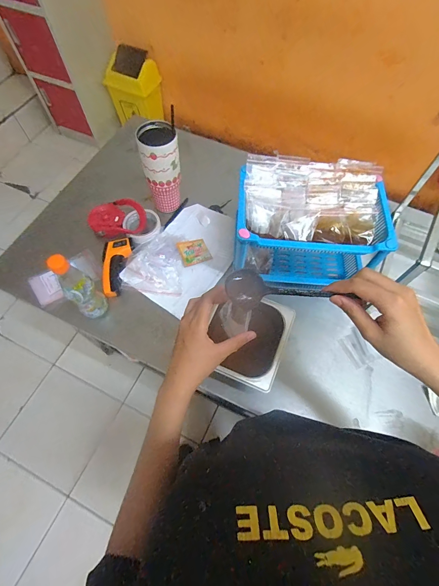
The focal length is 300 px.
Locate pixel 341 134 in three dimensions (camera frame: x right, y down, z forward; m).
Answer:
(0.739, -0.963, 1.803)

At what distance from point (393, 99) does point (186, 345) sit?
1.78 m

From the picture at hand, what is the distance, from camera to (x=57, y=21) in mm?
1559

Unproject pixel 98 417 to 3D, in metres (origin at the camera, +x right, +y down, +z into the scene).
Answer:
(-0.623, 0.638, 1.526)

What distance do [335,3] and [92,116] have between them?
4.891 ft

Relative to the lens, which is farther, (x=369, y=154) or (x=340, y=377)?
(x=369, y=154)

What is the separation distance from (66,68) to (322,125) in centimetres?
154.3

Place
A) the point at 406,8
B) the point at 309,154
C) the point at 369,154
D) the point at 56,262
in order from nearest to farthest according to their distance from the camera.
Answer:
1. the point at 56,262
2. the point at 406,8
3. the point at 369,154
4. the point at 309,154

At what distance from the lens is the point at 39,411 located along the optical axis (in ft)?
4.75

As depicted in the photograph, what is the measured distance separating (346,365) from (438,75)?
4.773ft

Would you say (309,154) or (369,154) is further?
(309,154)

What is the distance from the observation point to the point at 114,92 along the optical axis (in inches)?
77.56

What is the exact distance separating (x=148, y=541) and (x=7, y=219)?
2.09 metres

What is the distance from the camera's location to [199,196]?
1016 mm

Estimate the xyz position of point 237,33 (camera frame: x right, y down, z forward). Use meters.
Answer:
(0.103, -1.448, 1.656)

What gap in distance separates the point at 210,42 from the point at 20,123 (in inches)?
52.76

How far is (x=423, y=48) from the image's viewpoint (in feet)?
4.16

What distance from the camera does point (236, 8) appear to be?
1.57m

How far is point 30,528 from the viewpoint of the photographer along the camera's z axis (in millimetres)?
1337

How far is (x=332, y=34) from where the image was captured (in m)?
1.47

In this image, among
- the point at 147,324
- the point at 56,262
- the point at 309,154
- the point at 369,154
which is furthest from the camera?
the point at 309,154

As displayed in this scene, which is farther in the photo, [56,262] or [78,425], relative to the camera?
[78,425]

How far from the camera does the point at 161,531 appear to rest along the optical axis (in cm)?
31.2
